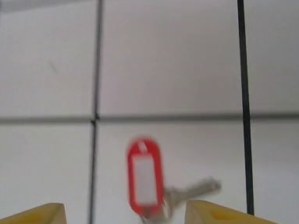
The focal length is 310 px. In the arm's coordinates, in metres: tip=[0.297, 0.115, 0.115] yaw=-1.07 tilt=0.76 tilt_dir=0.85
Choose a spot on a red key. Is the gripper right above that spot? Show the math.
Red key: at (145, 183)
Where the gripper would land: (179, 197)
Error right in the picture ≈ -0.021 m
Error up in the picture ≈ 0.009 m
Picture right, in the arm's axes = (cos(yaw), sin(yaw)) = (cos(-1.07), sin(-1.07)) = (0.480, -0.877)
Picture up, in the arm's axes = (-sin(yaw), cos(yaw)) = (0.877, 0.480)
Move = error right * picture right + error up * picture up = -0.021 * (0.480, -0.877) + 0.009 * (0.877, 0.480) = (-0.002, 0.023) m
Goal = tip + move = (0.297, 0.115) + (-0.002, 0.023) = (0.295, 0.138) m
Length of the move = sqrt((-0.002)^2 + 0.023^2) = 0.023 m
Lined up (within 0.02 m)? 0.023 >= 0.02, so no
